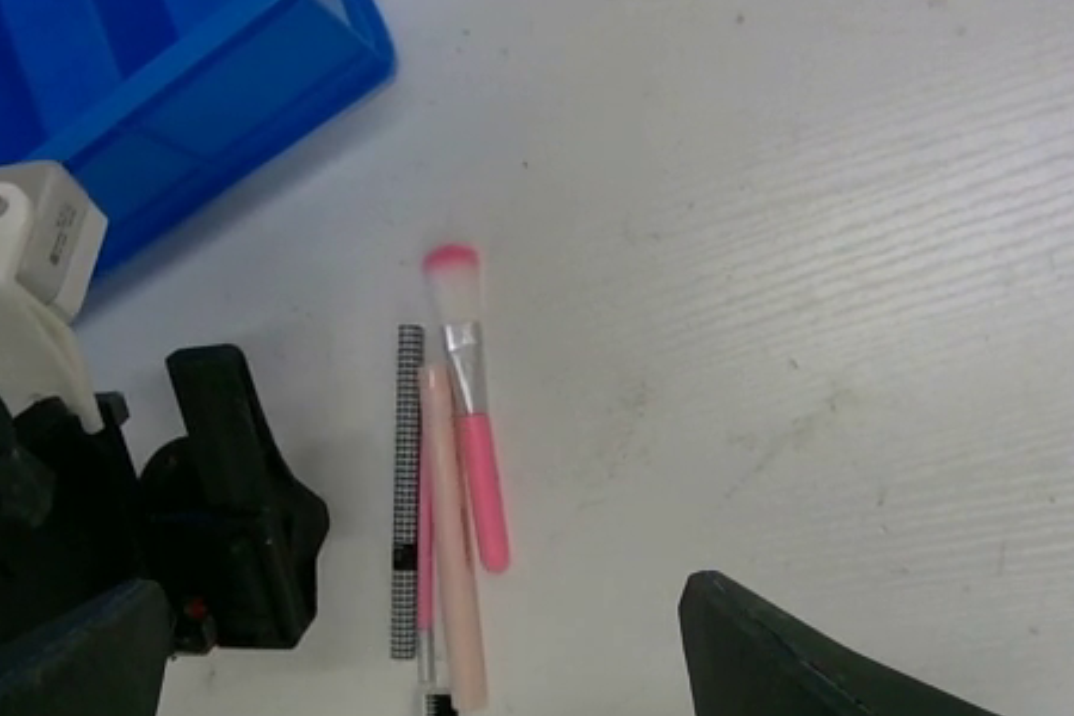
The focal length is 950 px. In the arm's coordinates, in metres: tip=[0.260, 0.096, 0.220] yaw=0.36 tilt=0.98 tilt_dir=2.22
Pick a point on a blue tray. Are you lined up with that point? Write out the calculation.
Blue tray: pixel (173, 72)
Going straight down, the gripper lands at: (671, 548)
Error right in the picture ≈ -0.140 m
Error up in the picture ≈ 0.161 m
Picture right, in the arm's axes = (cos(yaw), sin(yaw)) = (cos(0.36), sin(0.36)) = (0.936, 0.352)
Picture up, in the arm's axes = (-sin(yaw), cos(yaw)) = (-0.352, 0.936)
Move = error right × picture right + error up × picture up = -0.140 × (0.936, 0.352) + 0.161 × (-0.352, 0.936) = (-0.188, 0.101) m
Goal = tip + move = (0.260, 0.096) + (-0.188, 0.101) = (0.072, 0.197) m
Distance to move = √((-0.188)² + 0.101²) = 0.213 m
Lined up (within 0.02 m)? 0.213 ≥ 0.02, so no
